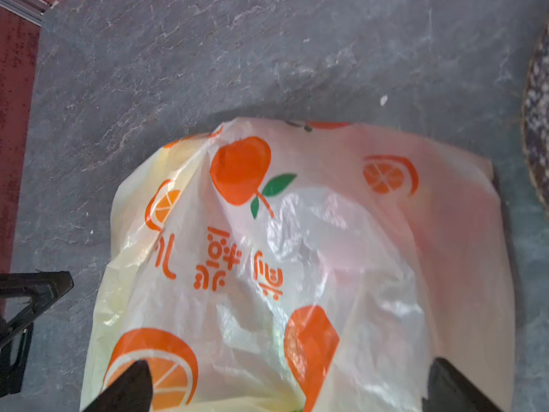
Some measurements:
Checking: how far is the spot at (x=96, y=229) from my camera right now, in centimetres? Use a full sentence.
The spot at (x=96, y=229) sits 44.5 cm from the camera.
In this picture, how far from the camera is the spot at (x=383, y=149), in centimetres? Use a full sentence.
The spot at (x=383, y=149) lies at roughly 18.5 cm from the camera.
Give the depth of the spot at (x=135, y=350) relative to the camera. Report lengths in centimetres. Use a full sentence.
Measured from the camera, the spot at (x=135, y=350) is 17.1 cm away.
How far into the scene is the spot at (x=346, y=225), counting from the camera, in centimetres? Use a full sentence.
In camera coordinates, the spot at (x=346, y=225) has a depth of 15.2 cm.
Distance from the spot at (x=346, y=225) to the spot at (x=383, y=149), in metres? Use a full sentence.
The spot at (x=383, y=149) and the spot at (x=346, y=225) are 0.060 m apart.
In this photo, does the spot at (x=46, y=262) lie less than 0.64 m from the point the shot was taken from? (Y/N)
Y.
